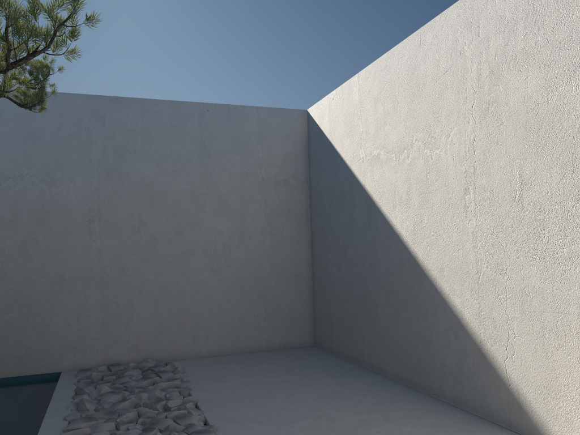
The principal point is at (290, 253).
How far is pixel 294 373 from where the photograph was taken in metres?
4.57

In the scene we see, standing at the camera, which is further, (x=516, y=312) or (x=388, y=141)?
(x=388, y=141)

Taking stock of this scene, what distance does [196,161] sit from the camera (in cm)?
540

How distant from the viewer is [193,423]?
329 cm

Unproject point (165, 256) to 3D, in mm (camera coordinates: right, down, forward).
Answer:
(-1317, 32, 5283)

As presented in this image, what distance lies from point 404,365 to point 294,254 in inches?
83.2

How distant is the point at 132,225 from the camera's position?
5170 mm

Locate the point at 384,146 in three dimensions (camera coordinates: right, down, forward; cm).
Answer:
(80, -91, 427)

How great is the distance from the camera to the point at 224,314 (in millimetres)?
5495

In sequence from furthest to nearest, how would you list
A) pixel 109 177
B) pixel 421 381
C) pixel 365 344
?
pixel 109 177
pixel 365 344
pixel 421 381

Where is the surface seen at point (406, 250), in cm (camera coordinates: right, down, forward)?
(93, -3, 401)

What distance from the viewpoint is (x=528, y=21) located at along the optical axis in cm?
280

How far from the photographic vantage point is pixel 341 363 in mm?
4893

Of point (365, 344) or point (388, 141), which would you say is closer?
point (388, 141)

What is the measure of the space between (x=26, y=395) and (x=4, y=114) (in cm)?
263

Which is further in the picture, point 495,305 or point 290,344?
point 290,344

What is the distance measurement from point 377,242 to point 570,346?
203cm

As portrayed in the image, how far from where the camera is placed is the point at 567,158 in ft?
8.51

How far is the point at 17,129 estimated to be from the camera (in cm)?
481

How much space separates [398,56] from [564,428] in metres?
2.92

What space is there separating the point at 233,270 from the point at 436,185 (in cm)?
264

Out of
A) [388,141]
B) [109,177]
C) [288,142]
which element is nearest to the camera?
[388,141]

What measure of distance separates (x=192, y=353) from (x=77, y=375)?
1.17 m
